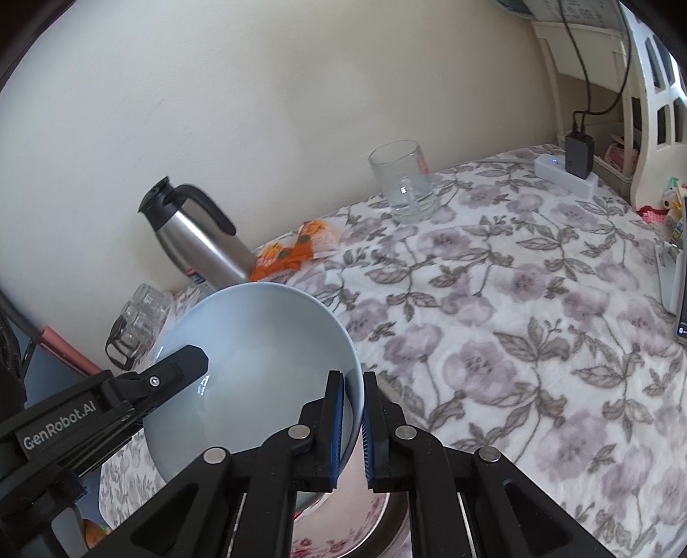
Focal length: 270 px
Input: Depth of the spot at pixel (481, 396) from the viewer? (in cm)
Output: 21.8 cm
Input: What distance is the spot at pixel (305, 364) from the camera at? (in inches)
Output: 5.4 in
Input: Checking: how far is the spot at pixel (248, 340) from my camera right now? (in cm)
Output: 14.9 cm
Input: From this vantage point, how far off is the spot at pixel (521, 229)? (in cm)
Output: 31.4 cm
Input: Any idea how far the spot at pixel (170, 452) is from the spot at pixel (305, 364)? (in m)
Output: 0.092 m
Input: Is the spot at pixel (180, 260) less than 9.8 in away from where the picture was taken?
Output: no
